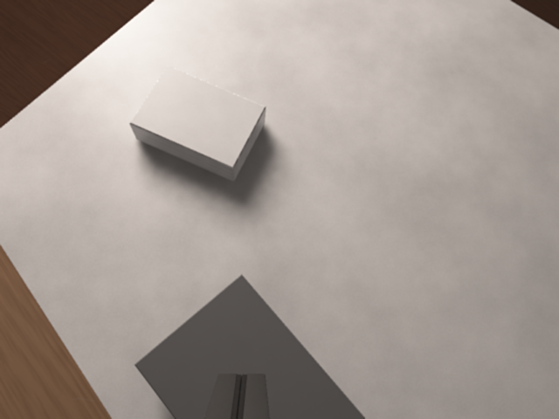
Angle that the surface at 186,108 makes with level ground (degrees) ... 0
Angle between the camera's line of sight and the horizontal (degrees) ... 70
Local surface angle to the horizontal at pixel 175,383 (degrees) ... 0
